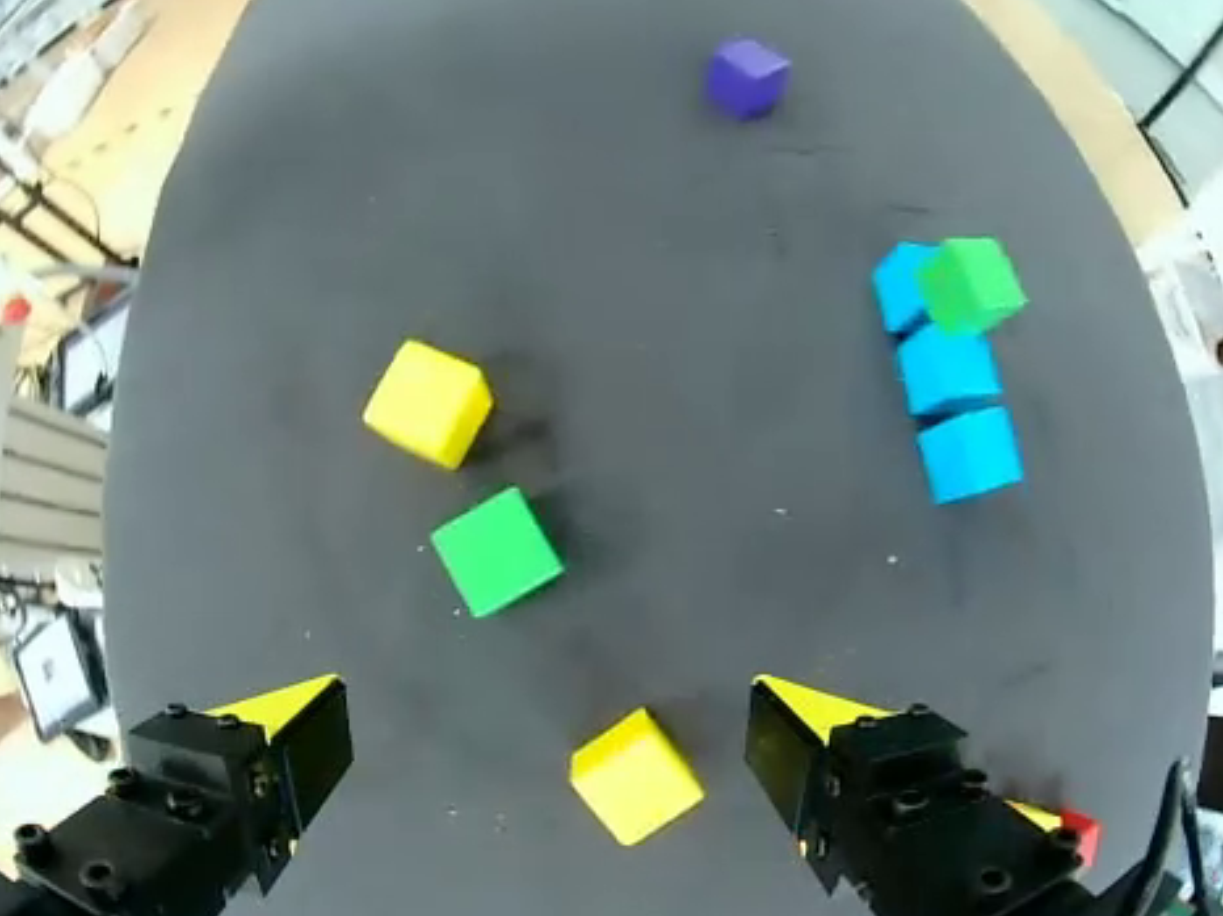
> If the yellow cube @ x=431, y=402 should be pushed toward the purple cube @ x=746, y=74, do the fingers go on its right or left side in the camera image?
left
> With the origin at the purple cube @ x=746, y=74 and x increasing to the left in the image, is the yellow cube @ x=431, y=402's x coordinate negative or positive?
positive
